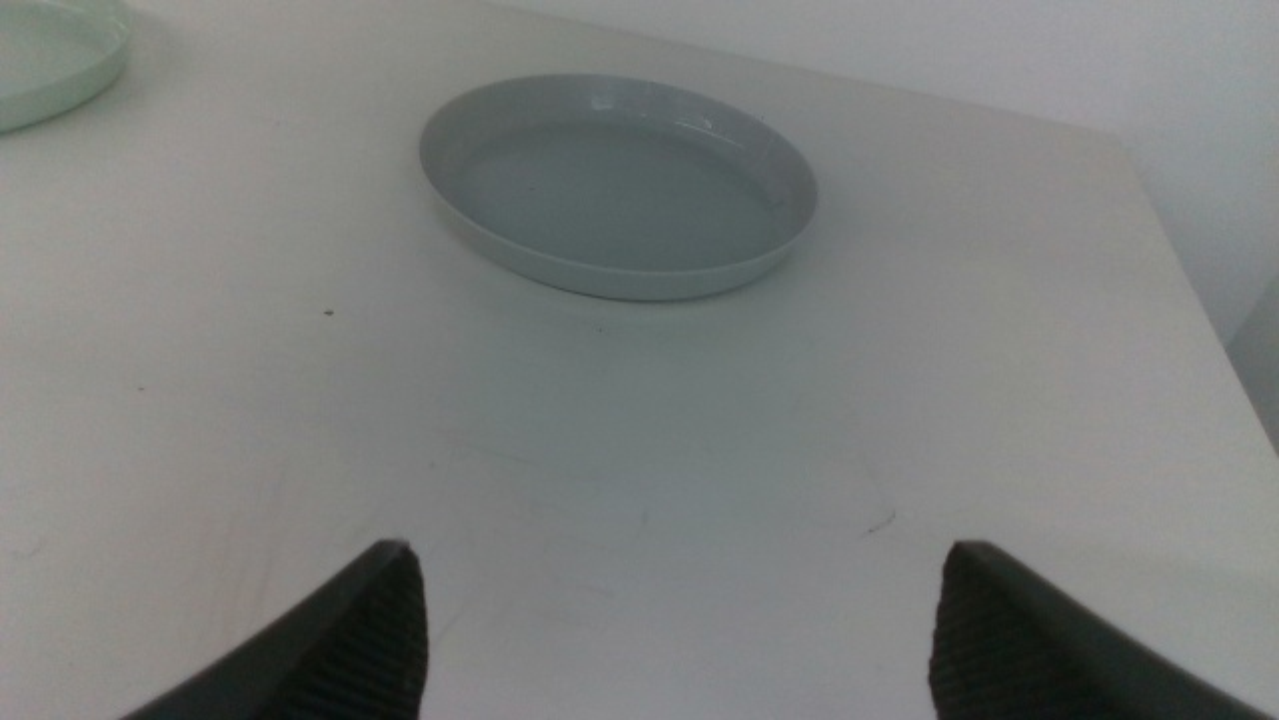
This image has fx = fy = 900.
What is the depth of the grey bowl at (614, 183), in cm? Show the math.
Physical size ≈ 17.8 cm
Opposite edges: (422, 160), (811, 215)
Size in pixels = √((811 - 422)² + (215 - 160)²) = 393 px
Distance = focal length × physical size / size in pixels = 900 × 17.8 / 393 = 40.8 cm
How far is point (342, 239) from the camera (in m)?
0.375
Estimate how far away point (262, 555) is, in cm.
25.1
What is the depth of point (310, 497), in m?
0.269
